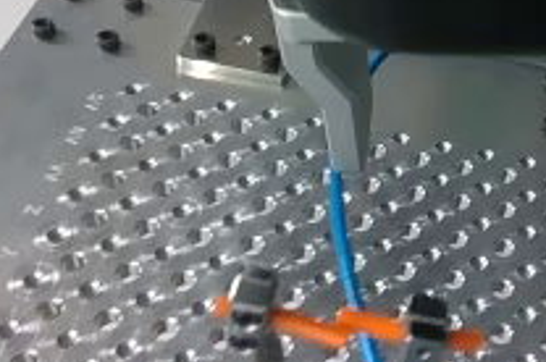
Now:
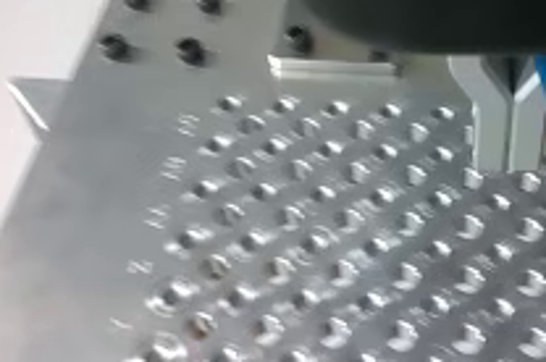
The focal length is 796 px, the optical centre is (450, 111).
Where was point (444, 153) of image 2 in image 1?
[308, 154]
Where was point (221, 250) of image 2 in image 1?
[103, 206]
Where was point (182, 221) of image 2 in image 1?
[74, 179]
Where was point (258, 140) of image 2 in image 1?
[153, 122]
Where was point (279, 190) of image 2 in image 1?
[162, 164]
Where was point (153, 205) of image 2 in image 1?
[53, 163]
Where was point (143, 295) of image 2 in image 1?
[32, 232]
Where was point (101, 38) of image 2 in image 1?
[34, 19]
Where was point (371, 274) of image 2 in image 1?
[225, 240]
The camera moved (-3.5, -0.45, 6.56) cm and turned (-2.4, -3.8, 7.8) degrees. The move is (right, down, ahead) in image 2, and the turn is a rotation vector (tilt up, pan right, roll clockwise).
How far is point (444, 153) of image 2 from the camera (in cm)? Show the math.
In image 1: (308, 154)
Lens distortion: small
With the camera's turn undone = (308, 154) rotated by (2.4, 3.8, -7.8) degrees = (367, 136)
Disparity in x = 367 - 444 = -77 px
Pixels from centre = 367 - 450 = -83 px
Depth = (focal length * move right - pixels from centre * move ahead) / disparity = (796 * (-3.5) - (-83) * 6.56) / (-77) = (-2786 - (-544.48)) / (-77) = -2241.52 / (-77) = 29.1 cm
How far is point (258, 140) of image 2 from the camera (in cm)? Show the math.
In image 1: (153, 122)
Lens distortion: small
With the camera's turn undone = (153, 122) rotated by (2.4, 3.8, -7.8) degrees = (214, 125)
Disparity in x = 214 - 258 = -44 px
Pixels from centre = 214 - 450 = -236 px
Depth = (focal length * move right - pixels from centre * move ahead) / disparity = (796 * (-3.5) - (-236) * 6.56) / (-44) = (-2786 - (-1548.16)) / (-44) = -1237.84 / (-44) = 28.1 cm
